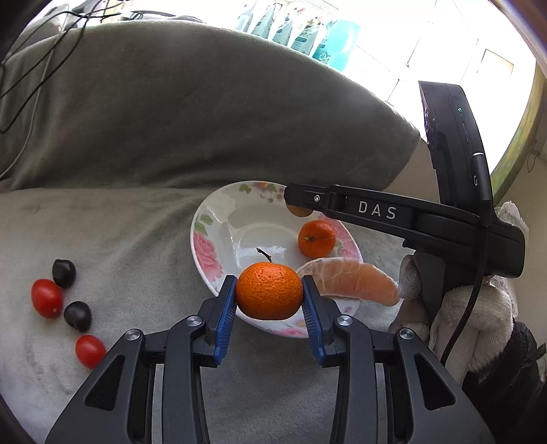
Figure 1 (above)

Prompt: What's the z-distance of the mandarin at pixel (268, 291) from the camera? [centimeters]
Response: 10.0 cm

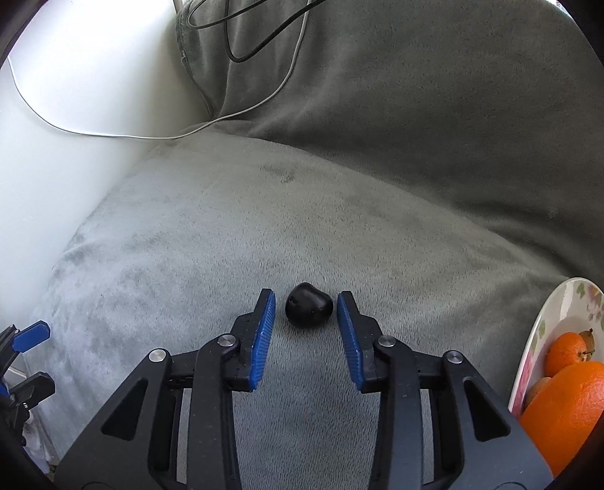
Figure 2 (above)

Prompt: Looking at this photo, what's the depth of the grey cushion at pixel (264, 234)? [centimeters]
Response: 16.0 cm

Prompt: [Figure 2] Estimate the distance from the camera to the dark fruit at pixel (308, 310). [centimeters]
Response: 11.3 cm

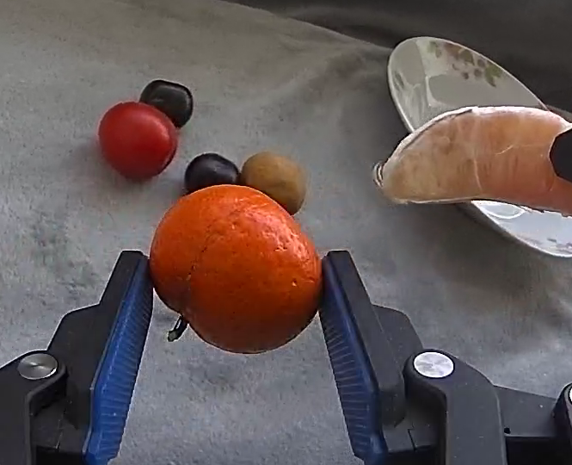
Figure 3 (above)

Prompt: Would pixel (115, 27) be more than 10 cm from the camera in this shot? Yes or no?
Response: yes

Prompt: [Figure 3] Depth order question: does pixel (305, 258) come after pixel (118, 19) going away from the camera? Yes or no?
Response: no

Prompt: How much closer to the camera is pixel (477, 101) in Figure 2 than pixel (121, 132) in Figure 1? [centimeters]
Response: 7.4 cm

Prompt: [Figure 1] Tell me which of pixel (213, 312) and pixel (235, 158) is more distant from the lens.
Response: pixel (235, 158)

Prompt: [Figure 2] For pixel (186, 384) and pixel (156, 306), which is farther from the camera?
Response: pixel (156, 306)

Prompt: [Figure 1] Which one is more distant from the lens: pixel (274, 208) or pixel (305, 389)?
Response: pixel (274, 208)

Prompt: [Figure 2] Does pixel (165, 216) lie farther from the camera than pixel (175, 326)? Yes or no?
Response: yes

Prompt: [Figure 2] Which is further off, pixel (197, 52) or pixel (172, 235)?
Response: pixel (197, 52)

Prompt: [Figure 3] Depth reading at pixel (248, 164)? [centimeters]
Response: 22.5 cm

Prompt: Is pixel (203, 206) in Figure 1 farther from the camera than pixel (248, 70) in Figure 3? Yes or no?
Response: no

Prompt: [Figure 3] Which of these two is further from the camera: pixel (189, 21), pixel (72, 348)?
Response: pixel (189, 21)

